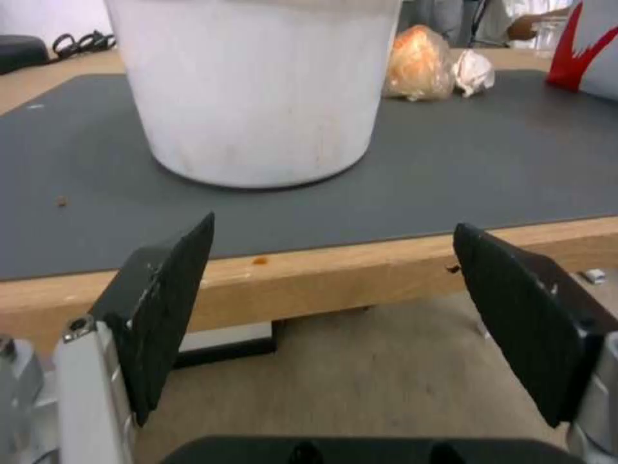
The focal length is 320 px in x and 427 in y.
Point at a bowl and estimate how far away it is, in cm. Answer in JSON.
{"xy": [258, 91], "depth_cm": 17.4}
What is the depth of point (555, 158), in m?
0.266
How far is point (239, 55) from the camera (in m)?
0.164
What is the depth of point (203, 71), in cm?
17.1
